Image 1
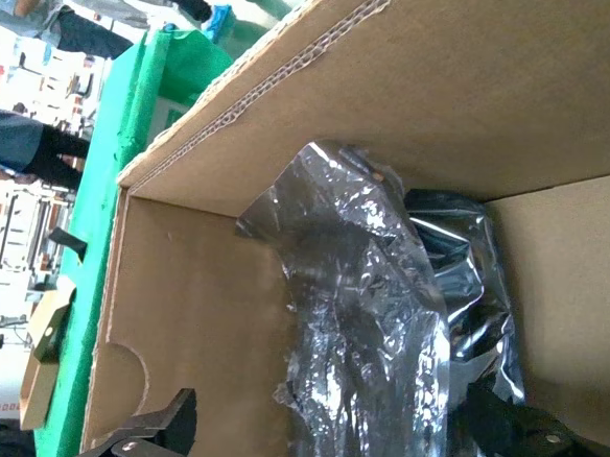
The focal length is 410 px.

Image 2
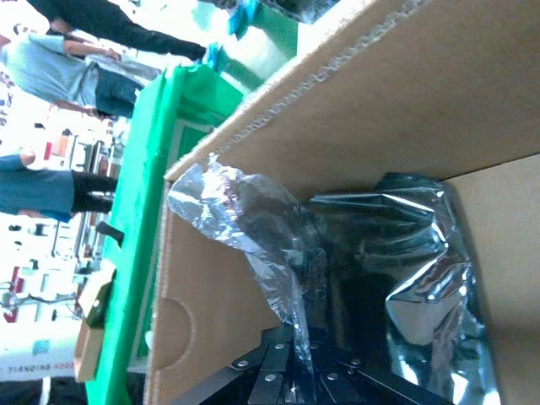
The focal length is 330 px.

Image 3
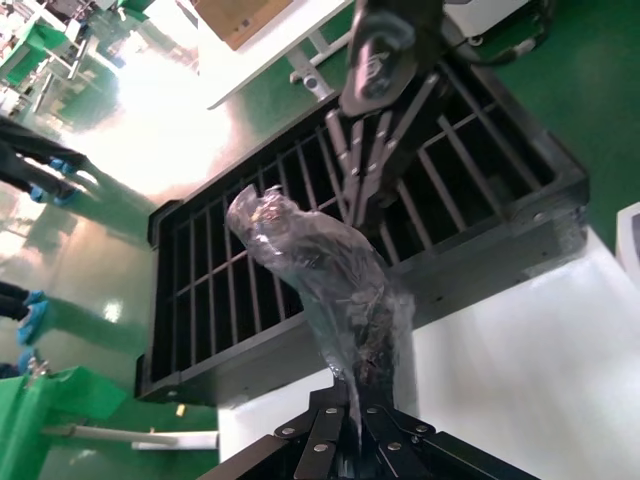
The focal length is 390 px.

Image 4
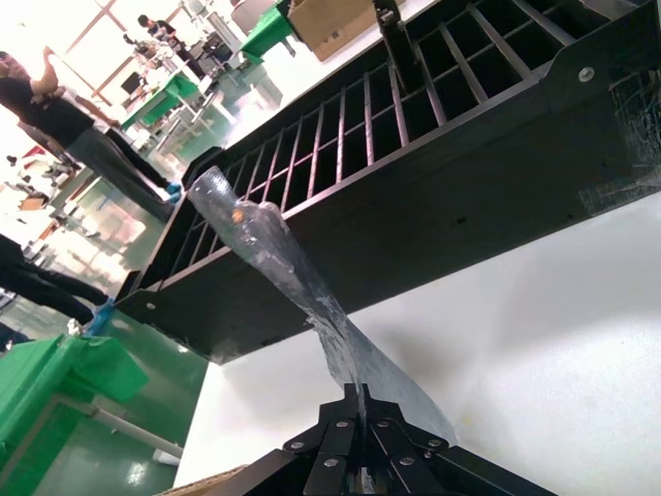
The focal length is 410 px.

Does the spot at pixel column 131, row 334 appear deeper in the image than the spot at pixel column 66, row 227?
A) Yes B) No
B)

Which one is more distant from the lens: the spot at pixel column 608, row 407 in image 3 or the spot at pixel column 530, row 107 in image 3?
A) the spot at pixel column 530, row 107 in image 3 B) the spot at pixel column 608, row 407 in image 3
A)

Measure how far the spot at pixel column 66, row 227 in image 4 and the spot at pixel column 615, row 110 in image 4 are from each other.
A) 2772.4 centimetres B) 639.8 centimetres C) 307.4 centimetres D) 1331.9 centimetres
B)

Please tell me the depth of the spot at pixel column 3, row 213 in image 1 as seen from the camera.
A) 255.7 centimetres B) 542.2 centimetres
B)

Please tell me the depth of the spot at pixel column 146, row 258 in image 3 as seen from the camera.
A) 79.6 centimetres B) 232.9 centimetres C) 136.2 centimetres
B)

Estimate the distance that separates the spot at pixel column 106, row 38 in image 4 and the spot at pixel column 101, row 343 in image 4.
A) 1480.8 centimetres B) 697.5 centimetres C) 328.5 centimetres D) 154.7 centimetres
B)

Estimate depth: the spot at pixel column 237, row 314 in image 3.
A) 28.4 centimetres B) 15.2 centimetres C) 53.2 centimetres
C)

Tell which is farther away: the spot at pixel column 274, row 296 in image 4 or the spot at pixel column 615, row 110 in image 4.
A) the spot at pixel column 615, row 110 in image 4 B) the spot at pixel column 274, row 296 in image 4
B)

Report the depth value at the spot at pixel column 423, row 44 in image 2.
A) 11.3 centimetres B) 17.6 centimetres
A)

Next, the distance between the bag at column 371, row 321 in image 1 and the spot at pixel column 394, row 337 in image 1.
1.4 centimetres

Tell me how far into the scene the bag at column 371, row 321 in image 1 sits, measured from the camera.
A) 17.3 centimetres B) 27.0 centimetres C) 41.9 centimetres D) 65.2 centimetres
A)

